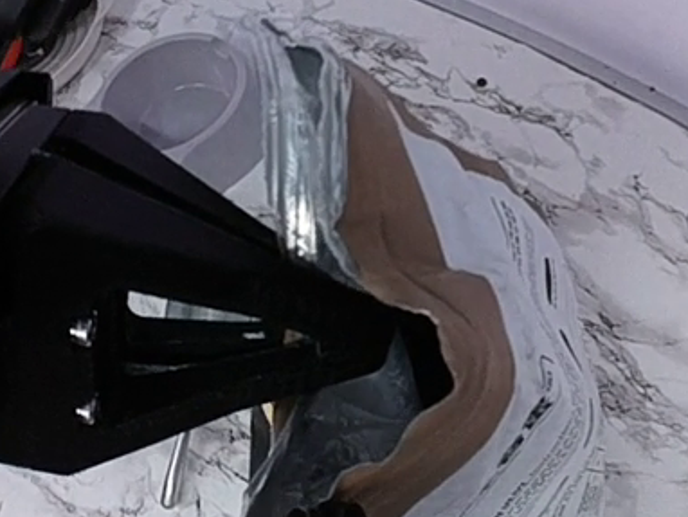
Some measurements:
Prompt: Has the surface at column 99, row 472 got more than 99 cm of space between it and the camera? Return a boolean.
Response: False

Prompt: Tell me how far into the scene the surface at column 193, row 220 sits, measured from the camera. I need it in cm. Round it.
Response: 11 cm

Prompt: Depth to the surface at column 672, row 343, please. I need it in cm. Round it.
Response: 39 cm

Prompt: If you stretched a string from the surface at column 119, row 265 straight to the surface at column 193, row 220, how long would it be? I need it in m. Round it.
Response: 0.02 m

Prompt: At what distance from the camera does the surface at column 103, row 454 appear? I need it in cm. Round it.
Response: 12 cm

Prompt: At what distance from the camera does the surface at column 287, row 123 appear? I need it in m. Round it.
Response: 0.12 m

